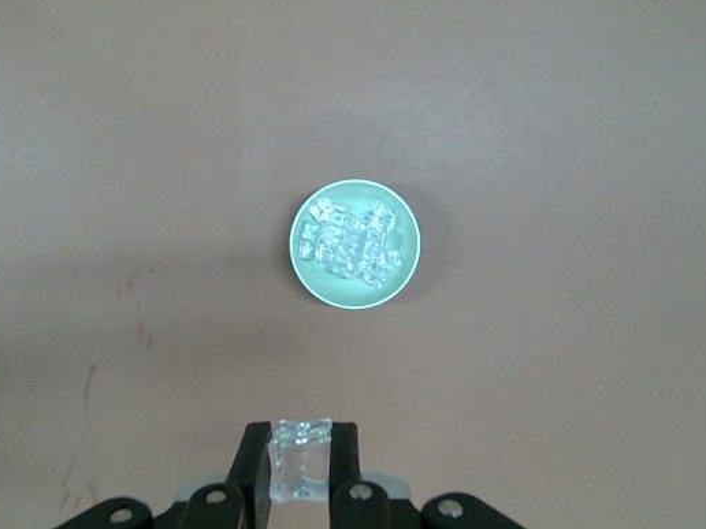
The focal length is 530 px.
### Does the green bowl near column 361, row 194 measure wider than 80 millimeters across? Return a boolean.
True

